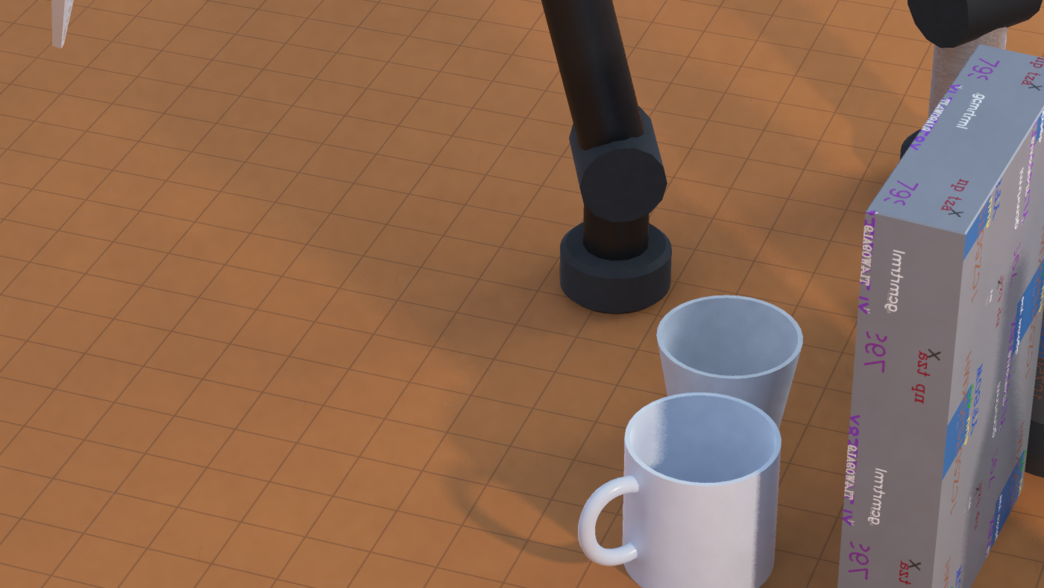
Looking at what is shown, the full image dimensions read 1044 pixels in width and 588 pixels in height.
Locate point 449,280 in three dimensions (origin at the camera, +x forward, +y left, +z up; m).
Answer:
(2.056, 0.049, 0.009)

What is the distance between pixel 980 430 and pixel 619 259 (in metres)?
0.378

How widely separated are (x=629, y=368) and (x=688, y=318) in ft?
0.291

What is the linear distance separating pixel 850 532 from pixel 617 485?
0.143 meters

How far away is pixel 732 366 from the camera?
191.7 cm

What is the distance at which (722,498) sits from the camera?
1730 millimetres

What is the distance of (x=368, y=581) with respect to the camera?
1.791m

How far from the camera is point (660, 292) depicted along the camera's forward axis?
6.645 feet

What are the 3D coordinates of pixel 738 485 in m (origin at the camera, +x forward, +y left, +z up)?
(1.728, -0.124, -0.109)

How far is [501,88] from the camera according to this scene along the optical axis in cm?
227.1

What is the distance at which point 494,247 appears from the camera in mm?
2090

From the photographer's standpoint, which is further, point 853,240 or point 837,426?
point 853,240

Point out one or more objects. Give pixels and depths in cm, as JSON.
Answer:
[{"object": "mug", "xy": [693, 515], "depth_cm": 173.6}]

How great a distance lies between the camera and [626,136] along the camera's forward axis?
1962 mm

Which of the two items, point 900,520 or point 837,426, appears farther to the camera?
point 837,426

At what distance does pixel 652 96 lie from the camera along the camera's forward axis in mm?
2261

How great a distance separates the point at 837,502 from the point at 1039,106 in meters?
0.317
